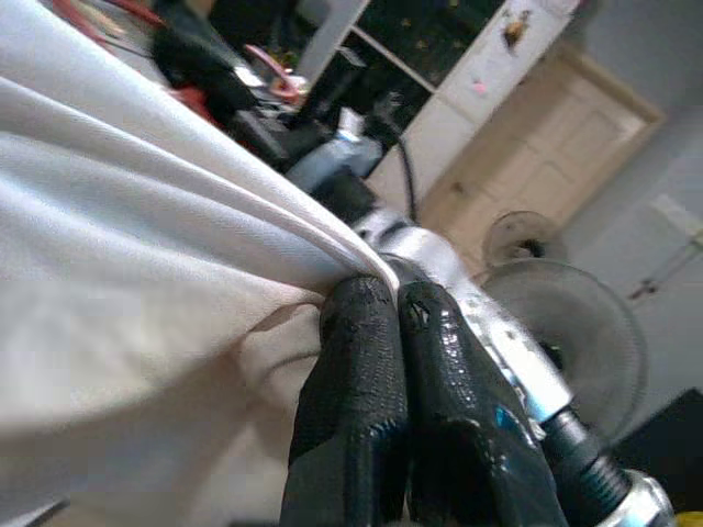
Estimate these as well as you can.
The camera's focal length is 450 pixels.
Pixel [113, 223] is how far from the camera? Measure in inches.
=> 3.2 inches or so.
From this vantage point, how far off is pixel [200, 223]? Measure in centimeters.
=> It's about 8.4 centimeters away.
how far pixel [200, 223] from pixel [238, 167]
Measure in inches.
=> About 0.5 inches.
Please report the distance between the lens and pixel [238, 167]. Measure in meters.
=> Approximately 0.084 meters.
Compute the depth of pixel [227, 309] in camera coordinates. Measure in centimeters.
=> Around 8.9 centimeters.
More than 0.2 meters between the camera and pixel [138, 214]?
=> No.
